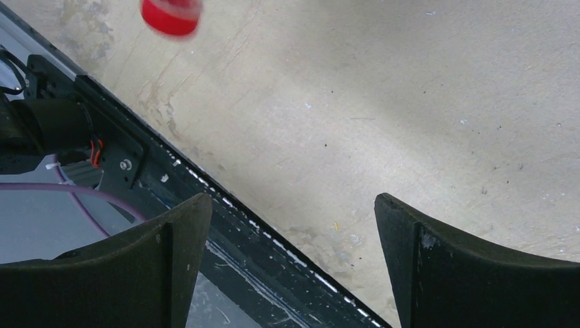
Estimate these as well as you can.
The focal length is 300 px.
Prompt: What is the distance between the camera and the spot at (102, 93)? I need it in m. No need to be exact.
Response: 0.35 m.

Prompt: Which is closer to the camera if you compare the spot at (372, 281) and the spot at (124, 213)?
Response: That's the spot at (372, 281).

Prompt: Can you tell me whether the spot at (270, 106) or the spot at (204, 297) is closer to the camera?
Response: The spot at (270, 106) is closest.

